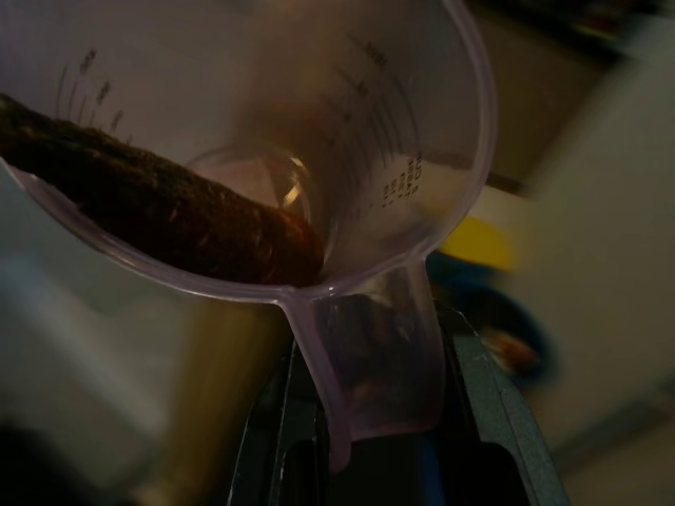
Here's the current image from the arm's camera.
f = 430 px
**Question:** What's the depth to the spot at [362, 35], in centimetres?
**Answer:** 12.3 centimetres

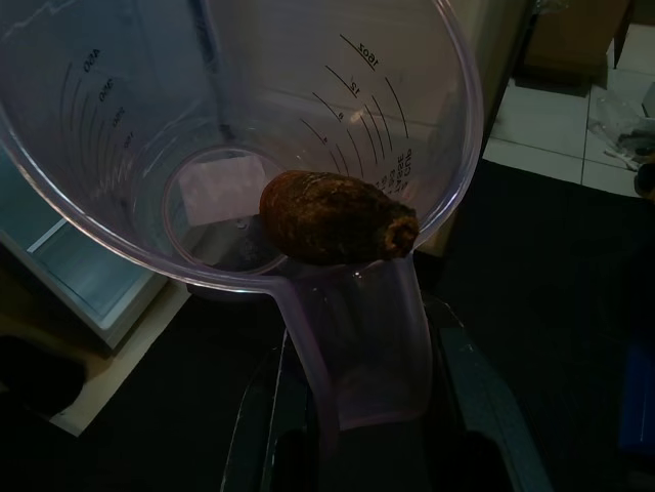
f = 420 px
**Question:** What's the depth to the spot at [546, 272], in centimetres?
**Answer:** 87.0 centimetres

